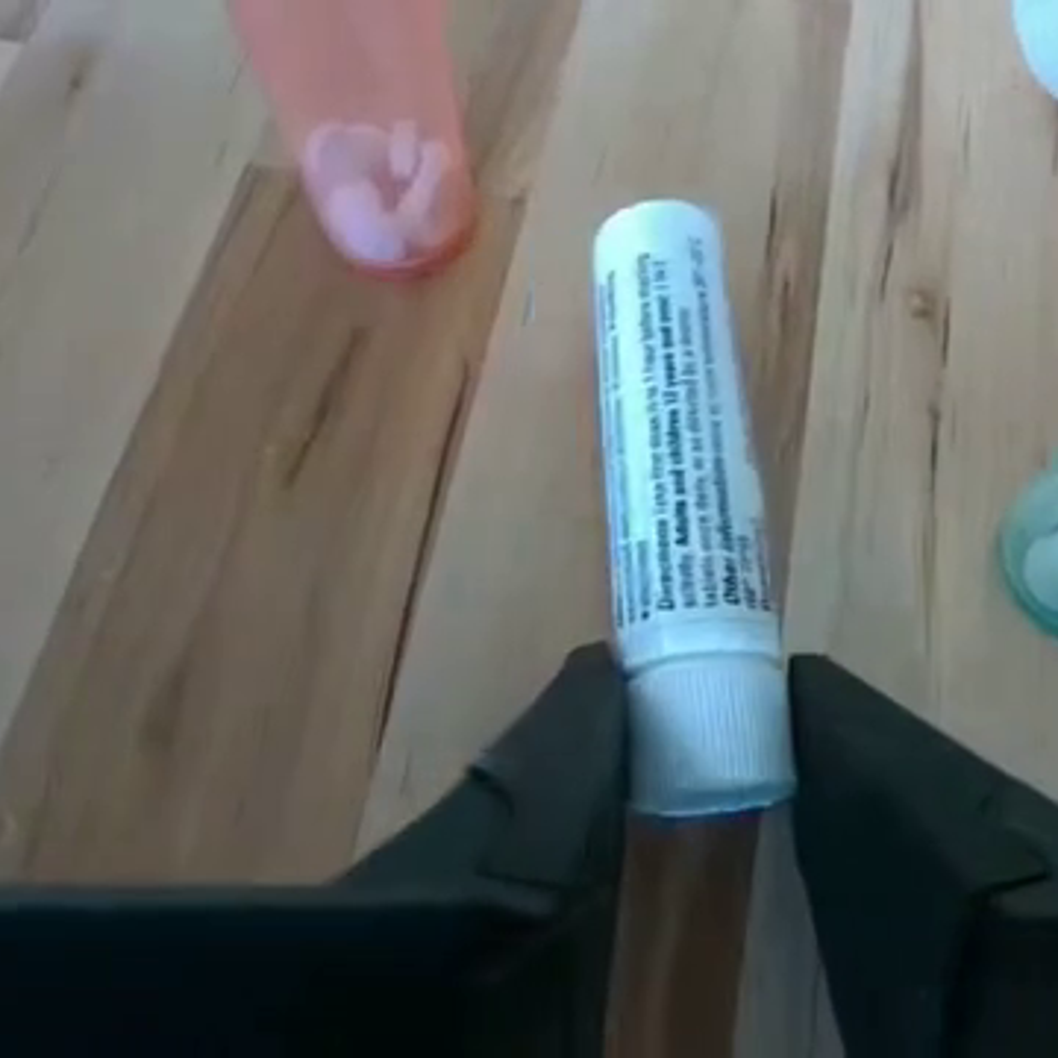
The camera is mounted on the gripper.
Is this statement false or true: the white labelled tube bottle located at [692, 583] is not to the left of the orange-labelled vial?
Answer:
true
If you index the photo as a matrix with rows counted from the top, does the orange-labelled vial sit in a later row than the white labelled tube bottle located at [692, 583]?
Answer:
no
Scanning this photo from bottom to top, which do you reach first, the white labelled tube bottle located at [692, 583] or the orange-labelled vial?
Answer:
the white labelled tube bottle
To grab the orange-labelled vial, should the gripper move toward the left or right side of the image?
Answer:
left
